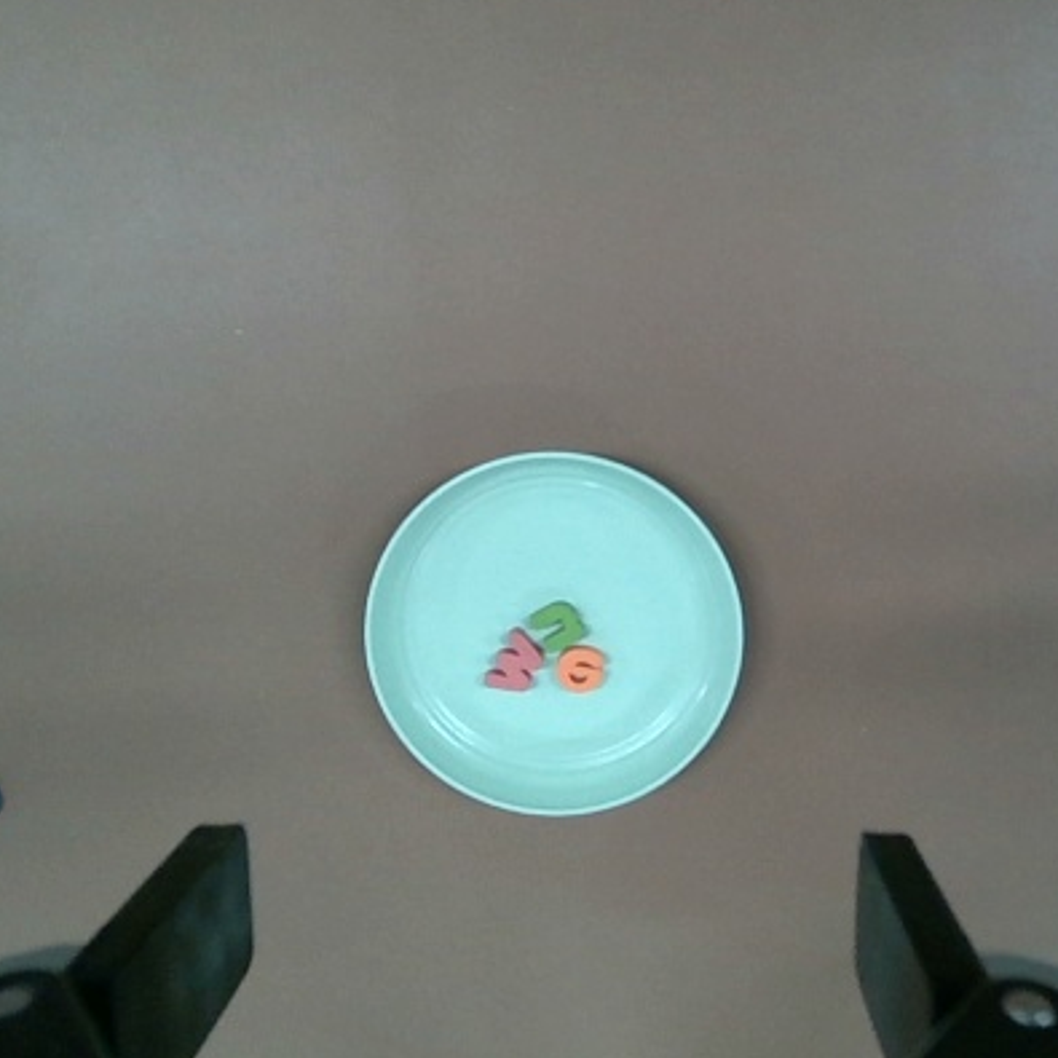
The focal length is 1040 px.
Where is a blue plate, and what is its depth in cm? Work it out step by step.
Pixel: (537, 529)
Endpoints: (365, 633), (743, 633)
Span in the image = 743 - 365 = 378 px
True span: about 19.8 cm
Depth = focal length * true span / span in the image = 1040 * 19.8 / 378 = 54.5 cm
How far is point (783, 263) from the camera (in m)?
0.535
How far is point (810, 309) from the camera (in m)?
0.538
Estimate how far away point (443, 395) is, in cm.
54.7
